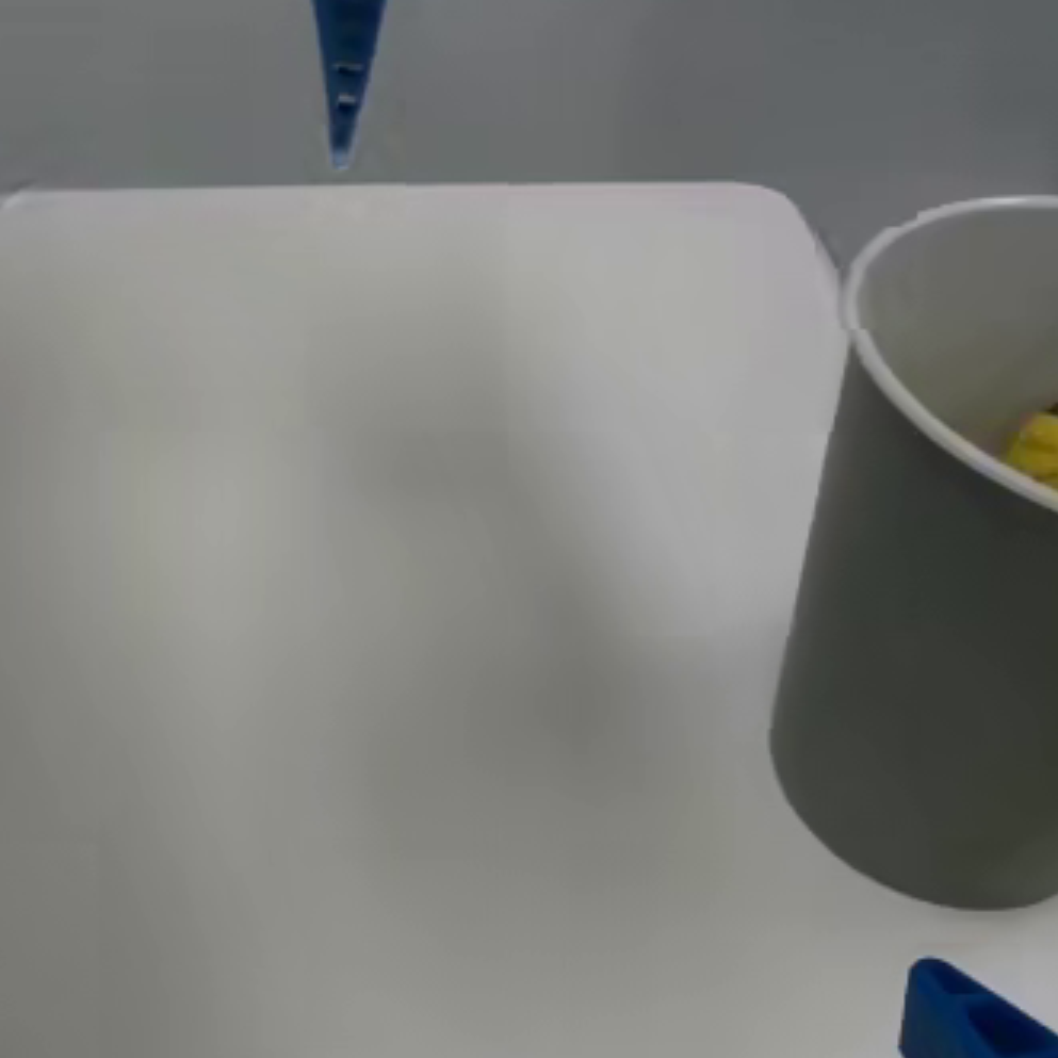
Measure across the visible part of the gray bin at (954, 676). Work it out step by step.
True span ≈ 28.3 cm
Edges: (997, 202), (997, 906)
Apparent span = 906 - 202 = 704 px
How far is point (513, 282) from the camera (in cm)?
85.3
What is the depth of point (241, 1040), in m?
0.477
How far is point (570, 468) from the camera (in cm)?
72.2
